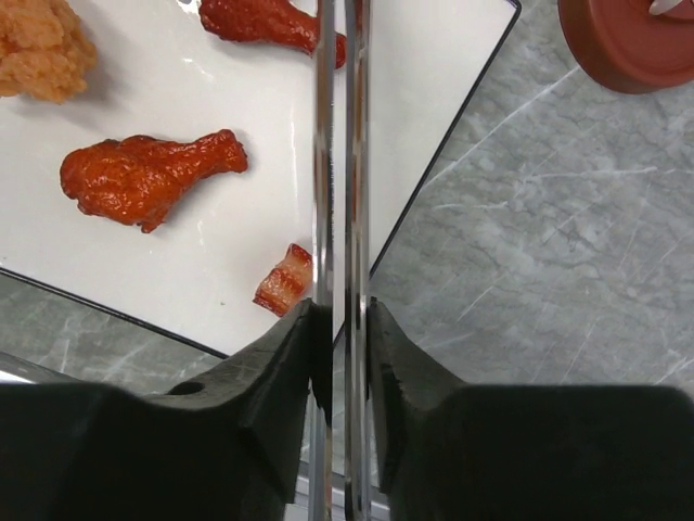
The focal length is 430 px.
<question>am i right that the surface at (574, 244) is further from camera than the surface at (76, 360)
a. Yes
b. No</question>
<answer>a</answer>
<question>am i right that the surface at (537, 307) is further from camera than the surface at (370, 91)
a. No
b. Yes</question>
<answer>b</answer>
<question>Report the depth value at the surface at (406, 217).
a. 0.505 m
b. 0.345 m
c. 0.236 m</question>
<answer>c</answer>
